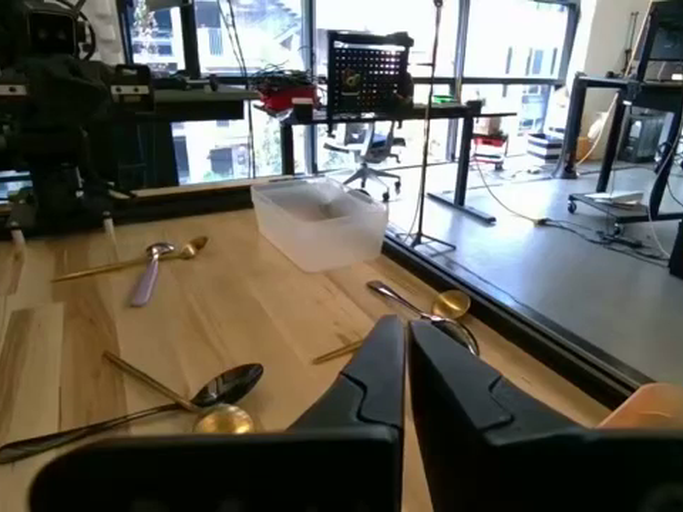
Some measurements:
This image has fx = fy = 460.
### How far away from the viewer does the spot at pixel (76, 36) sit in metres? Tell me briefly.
Close to 0.51 meters.

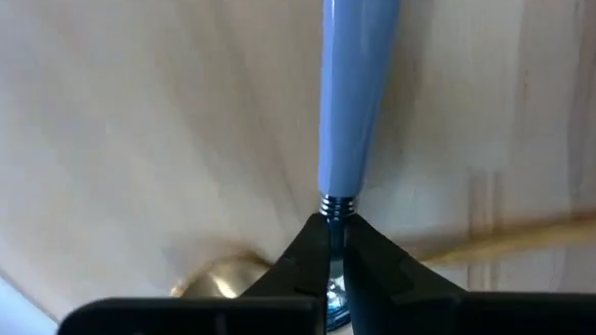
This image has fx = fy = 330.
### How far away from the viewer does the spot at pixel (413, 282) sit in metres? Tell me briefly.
Close to 0.06 meters.

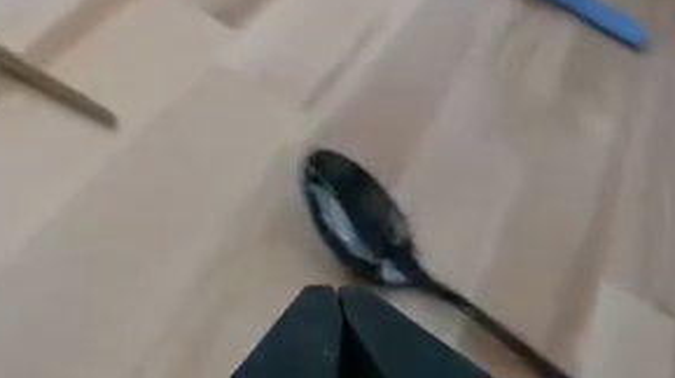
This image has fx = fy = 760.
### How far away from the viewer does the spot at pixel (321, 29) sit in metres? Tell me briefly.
Close to 0.35 meters.

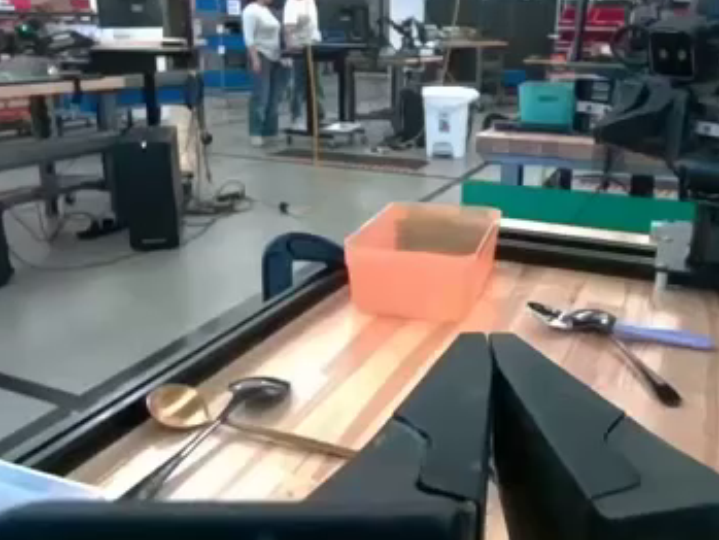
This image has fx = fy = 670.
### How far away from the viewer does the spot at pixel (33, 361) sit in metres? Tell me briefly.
Close to 2.54 meters.

